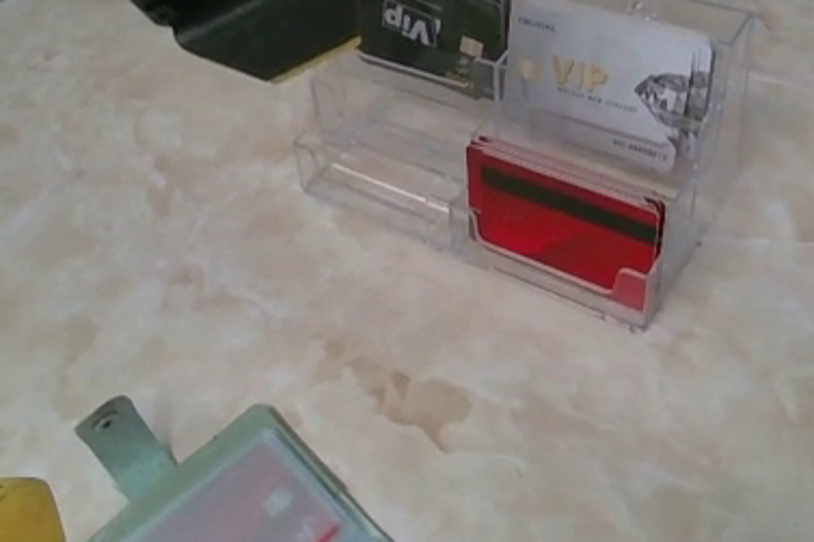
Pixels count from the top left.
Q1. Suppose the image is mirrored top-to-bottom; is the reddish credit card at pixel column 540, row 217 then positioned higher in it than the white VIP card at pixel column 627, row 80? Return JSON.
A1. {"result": "yes"}

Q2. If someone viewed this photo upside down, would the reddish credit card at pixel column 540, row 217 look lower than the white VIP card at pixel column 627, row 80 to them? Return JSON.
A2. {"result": "no"}

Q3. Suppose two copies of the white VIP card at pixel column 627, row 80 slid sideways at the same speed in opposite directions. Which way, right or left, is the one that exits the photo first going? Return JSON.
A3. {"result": "right"}

